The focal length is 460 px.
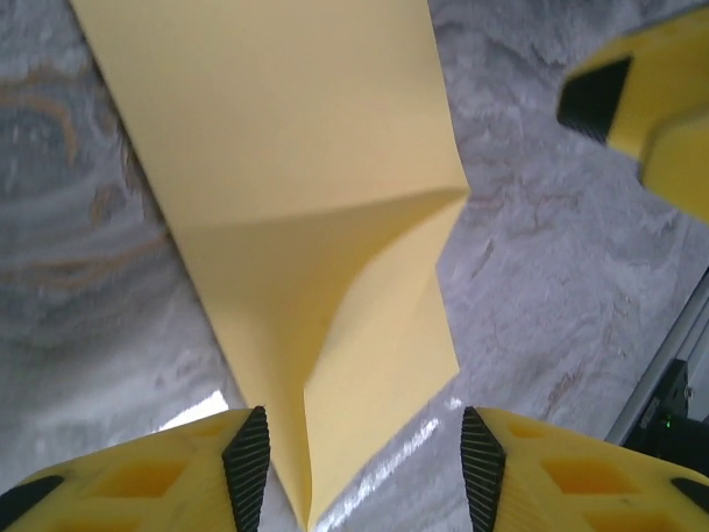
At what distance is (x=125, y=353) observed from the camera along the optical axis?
112mm

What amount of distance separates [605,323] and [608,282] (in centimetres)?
2.9

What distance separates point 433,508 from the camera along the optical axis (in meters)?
0.203

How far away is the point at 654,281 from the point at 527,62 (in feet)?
0.888

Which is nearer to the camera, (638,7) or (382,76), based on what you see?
(382,76)

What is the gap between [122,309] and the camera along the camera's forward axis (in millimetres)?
111

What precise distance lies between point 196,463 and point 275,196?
0.283ft

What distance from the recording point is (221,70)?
0.123 metres

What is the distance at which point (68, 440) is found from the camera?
0.106m

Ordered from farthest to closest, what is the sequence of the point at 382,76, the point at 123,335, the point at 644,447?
1. the point at 644,447
2. the point at 382,76
3. the point at 123,335

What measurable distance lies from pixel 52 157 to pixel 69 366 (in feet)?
0.154

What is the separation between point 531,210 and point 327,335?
0.473 ft

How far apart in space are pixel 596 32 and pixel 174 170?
28.5cm

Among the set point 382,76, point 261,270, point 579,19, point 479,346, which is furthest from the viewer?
point 579,19

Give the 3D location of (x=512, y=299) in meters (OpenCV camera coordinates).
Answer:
(0.082, 0.017, 0.235)

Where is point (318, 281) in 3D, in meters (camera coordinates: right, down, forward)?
(-0.012, 0.005, 0.150)

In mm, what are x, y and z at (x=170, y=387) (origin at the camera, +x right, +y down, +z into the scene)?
(-48, 32, 121)

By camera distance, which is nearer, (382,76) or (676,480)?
(676,480)

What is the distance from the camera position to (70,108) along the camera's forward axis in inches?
3.97

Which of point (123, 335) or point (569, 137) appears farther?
point (569, 137)

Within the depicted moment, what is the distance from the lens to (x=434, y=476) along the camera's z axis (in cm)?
20.2

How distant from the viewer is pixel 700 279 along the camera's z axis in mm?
519

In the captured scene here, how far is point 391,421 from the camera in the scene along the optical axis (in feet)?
0.589
